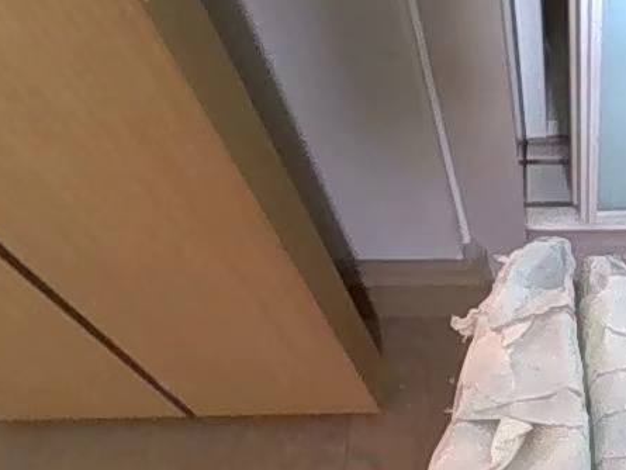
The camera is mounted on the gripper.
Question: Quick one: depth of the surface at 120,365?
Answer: 65.4 centimetres

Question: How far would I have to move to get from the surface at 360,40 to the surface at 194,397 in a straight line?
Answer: 31.6 centimetres

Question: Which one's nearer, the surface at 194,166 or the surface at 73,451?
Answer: The surface at 194,166

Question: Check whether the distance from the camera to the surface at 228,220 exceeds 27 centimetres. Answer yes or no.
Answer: Yes

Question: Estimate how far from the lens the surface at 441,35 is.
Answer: 52.0 centimetres

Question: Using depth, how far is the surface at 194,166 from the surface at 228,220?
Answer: 4.8 centimetres

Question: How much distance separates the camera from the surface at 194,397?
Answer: 70.6 centimetres

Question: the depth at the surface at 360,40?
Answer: 51.8 centimetres

